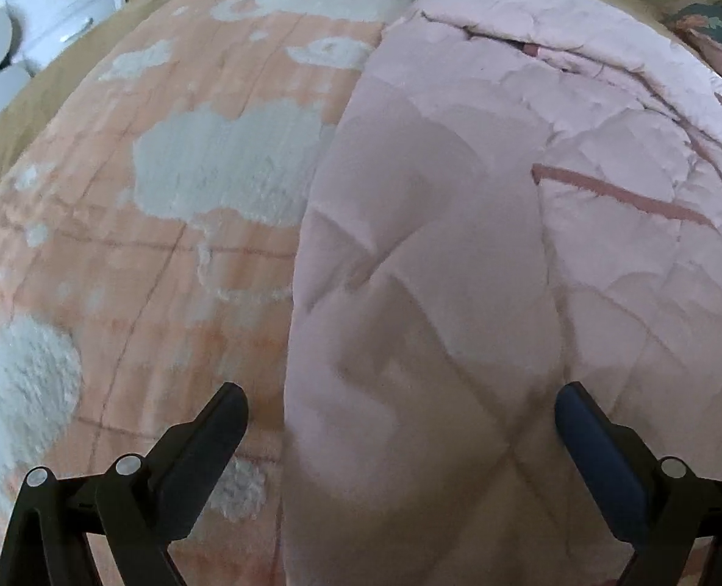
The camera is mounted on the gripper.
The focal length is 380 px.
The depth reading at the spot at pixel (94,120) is 19 centimetres.
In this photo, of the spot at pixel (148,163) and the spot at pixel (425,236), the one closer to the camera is the spot at pixel (425,236).
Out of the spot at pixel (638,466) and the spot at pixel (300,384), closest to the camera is the spot at pixel (638,466).
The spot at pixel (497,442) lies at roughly 9 centimetres from the camera.
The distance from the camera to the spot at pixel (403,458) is 9 centimetres.
